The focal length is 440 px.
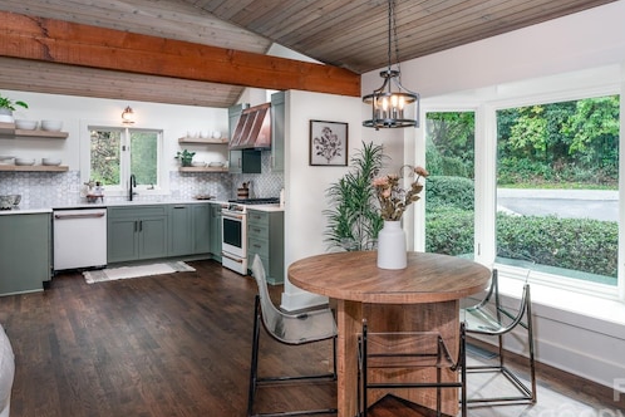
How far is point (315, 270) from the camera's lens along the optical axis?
250 cm

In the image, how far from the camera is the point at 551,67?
287cm

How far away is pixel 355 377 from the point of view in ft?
7.94

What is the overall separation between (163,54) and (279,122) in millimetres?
1606

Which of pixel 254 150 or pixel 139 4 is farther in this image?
pixel 254 150

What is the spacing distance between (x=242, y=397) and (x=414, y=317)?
1.12 m

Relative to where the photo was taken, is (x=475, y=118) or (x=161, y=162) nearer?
(x=475, y=118)

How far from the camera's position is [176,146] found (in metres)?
7.19

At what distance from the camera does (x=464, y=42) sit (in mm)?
3499

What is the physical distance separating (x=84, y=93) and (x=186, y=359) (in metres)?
4.81

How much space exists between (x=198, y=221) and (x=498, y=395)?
17.1ft

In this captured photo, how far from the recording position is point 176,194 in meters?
7.26

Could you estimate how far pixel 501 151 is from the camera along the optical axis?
4039mm

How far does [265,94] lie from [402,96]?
170 inches

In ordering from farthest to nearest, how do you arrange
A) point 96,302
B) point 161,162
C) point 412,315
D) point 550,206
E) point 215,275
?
point 161,162
point 215,275
point 96,302
point 550,206
point 412,315

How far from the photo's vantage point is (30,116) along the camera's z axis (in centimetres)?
613

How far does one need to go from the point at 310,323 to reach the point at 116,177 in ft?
17.5

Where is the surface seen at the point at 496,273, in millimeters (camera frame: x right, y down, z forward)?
(1215, 425, 2829)

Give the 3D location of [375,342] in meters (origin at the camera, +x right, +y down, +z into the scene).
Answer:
(0.38, 0.78, 2.59)

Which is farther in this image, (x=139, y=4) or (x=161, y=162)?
(x=161, y=162)

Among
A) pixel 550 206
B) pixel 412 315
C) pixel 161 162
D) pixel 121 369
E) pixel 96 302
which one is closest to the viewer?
pixel 412 315

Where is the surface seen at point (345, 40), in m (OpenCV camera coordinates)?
(0.32, -1.58, 4.03)

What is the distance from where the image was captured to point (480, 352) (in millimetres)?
3215
